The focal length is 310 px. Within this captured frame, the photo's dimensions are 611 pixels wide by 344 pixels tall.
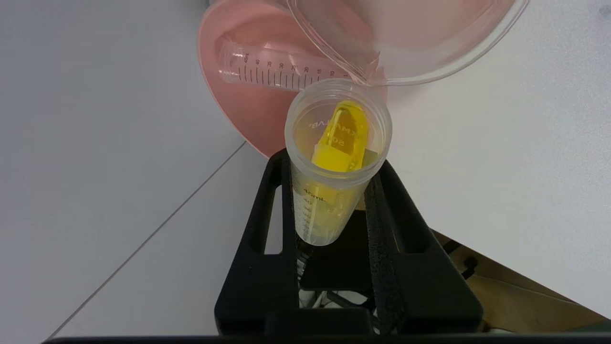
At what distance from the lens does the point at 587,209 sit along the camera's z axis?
8.71 inches

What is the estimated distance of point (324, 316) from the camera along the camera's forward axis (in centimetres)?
6.3

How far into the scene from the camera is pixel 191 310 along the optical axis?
0.53m

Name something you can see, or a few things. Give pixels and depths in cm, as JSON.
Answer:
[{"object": "empty graduated tube", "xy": [277, 71], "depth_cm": 22.8}]

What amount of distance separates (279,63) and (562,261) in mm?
297

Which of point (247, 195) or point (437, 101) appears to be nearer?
point (437, 101)

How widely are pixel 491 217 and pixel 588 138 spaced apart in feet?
0.37

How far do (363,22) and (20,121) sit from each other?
0.25 m

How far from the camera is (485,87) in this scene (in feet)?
0.67

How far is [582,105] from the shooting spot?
17.8 cm

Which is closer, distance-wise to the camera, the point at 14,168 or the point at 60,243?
the point at 14,168

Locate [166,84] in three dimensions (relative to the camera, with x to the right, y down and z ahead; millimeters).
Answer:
(-132, -82, 296)

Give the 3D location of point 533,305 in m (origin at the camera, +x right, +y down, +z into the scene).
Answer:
(1.521, 0.891, 2.009)

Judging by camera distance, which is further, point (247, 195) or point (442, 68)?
point (247, 195)

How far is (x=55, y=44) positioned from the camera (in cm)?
20.9

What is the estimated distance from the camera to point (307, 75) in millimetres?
228

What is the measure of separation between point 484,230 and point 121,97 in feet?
1.18

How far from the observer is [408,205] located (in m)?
0.09
